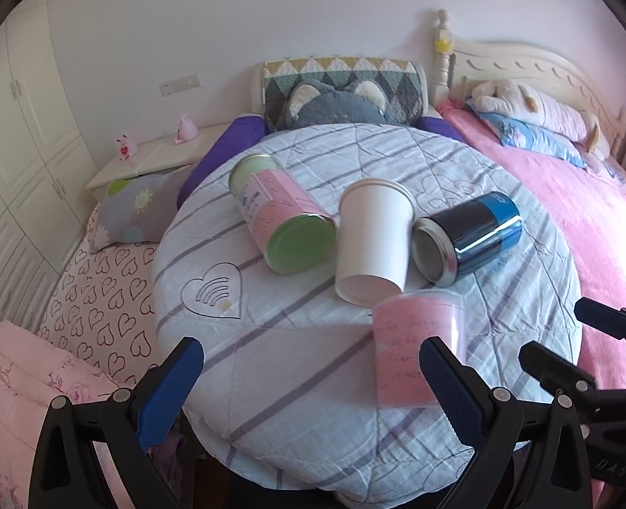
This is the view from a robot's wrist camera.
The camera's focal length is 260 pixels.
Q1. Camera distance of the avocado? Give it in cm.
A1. I can't find the avocado in this picture.

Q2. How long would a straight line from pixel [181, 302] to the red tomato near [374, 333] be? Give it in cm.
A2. I don't see the red tomato anywhere in the frame.

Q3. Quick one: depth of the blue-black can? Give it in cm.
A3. 18.5 cm

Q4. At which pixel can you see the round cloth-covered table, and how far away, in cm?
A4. [298, 366], 18.0 cm

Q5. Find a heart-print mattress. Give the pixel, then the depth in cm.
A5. [99, 299], 76.3 cm

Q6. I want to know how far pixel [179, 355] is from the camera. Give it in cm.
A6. 8.7 cm

